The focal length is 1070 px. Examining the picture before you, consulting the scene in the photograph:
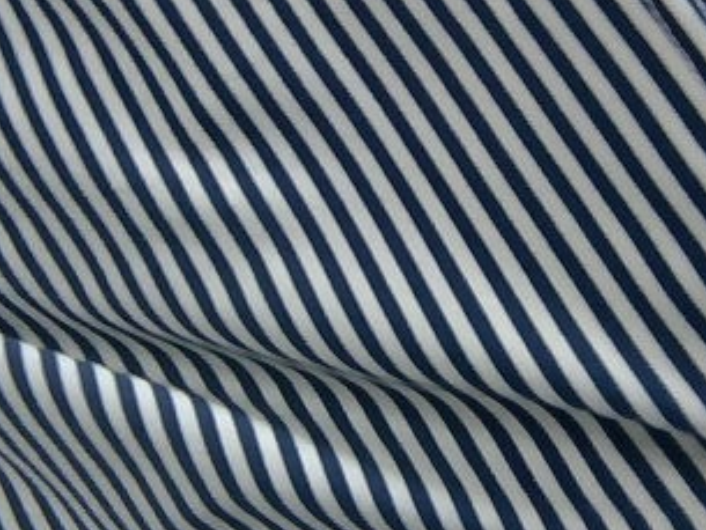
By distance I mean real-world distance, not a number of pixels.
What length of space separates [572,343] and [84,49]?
0.373ft

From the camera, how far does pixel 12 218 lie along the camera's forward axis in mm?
224

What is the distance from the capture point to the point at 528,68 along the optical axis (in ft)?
0.629

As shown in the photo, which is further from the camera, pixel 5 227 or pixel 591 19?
pixel 5 227

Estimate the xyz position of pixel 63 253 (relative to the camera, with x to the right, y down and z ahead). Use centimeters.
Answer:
(-5.9, -0.3, 22.1)

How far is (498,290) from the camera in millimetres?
197

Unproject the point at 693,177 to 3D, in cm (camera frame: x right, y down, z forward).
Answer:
(5.9, -1.5, 18.4)

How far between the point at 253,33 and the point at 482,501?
0.325ft

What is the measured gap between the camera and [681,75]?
182 mm

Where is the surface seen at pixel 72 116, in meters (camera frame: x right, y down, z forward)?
(-0.057, -0.030, 0.217)

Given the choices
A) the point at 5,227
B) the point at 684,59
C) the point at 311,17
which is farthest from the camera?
the point at 5,227

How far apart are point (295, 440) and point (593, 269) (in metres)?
0.067

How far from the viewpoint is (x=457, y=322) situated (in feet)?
0.646

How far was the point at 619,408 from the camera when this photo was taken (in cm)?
19.1

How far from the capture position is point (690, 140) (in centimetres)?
18.3

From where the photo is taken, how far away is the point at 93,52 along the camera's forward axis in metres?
0.217

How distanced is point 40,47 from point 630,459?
14.2 cm

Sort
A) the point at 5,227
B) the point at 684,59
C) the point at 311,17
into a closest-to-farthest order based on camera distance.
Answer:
the point at 684,59, the point at 311,17, the point at 5,227

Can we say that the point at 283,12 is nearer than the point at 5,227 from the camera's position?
Yes

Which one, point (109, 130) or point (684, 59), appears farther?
point (109, 130)

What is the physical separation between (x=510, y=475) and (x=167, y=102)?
0.321ft

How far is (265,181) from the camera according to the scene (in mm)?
208

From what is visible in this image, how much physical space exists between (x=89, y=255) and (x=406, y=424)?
2.85 inches
